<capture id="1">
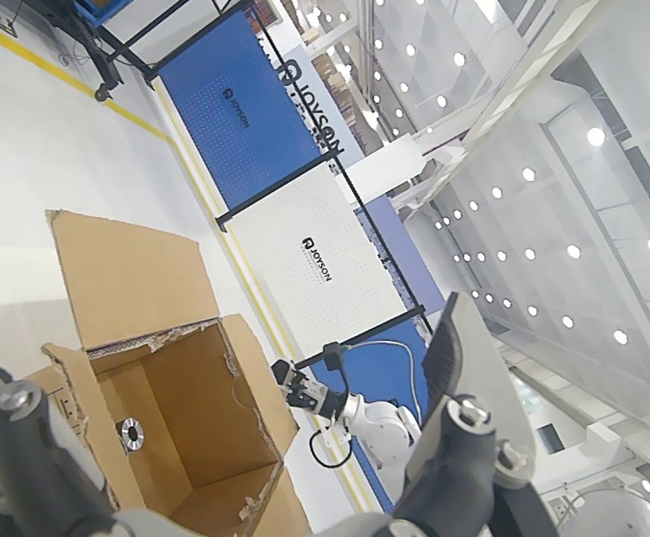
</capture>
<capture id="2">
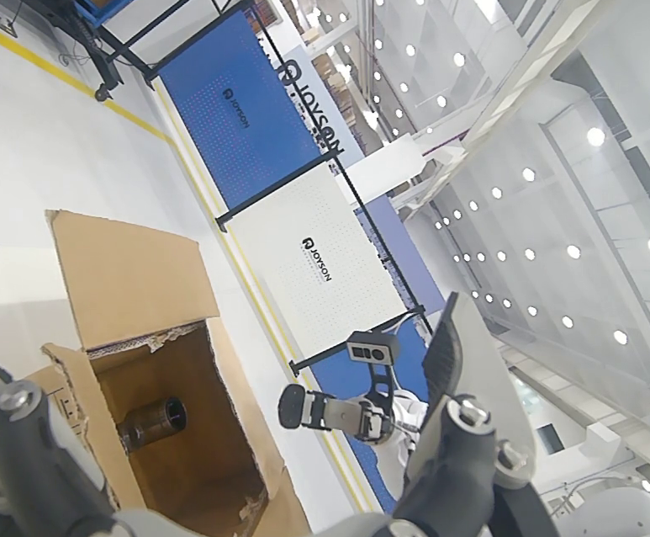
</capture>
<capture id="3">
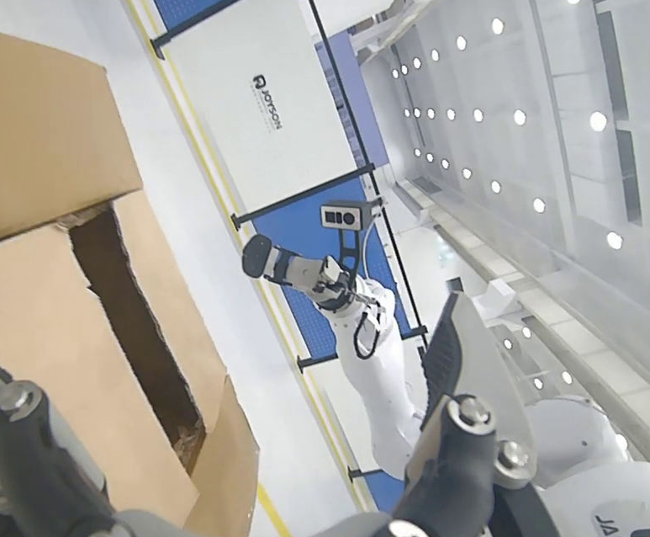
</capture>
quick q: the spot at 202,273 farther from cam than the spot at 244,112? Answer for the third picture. No
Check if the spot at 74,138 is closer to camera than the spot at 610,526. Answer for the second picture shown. No
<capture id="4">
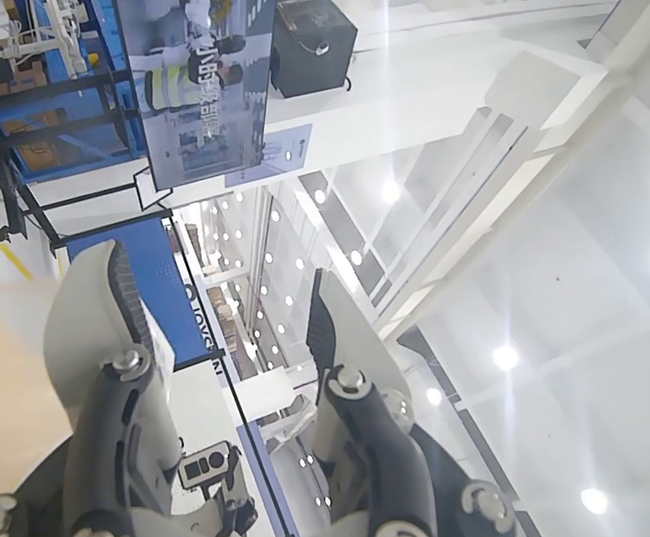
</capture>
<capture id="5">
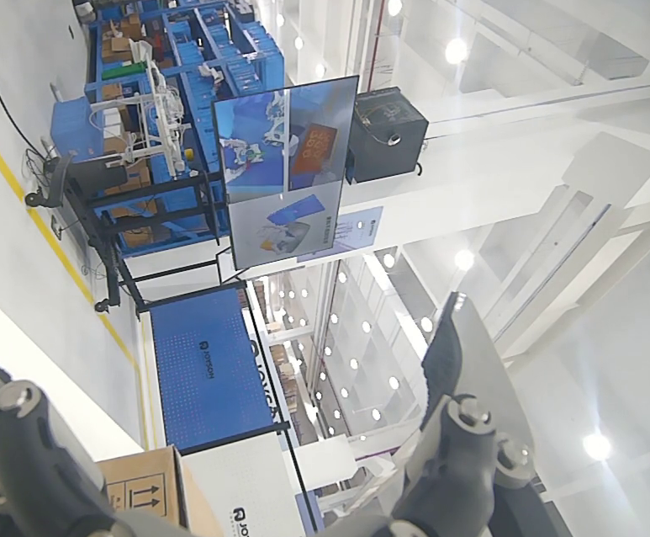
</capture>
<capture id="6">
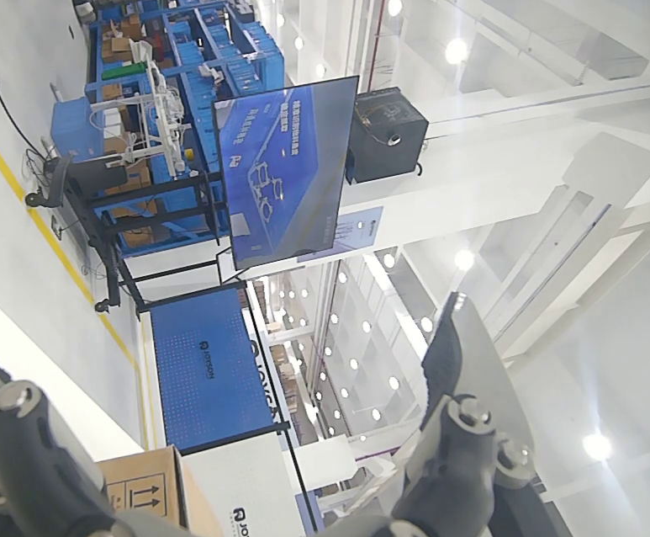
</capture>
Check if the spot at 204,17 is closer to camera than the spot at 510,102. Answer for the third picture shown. Yes
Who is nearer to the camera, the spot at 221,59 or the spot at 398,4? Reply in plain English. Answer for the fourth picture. That's the spot at 221,59.
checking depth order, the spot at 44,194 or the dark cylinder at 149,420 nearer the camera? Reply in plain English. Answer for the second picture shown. The closer one is the dark cylinder at 149,420.
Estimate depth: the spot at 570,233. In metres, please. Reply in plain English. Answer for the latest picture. Its depth is about 4.91 m.
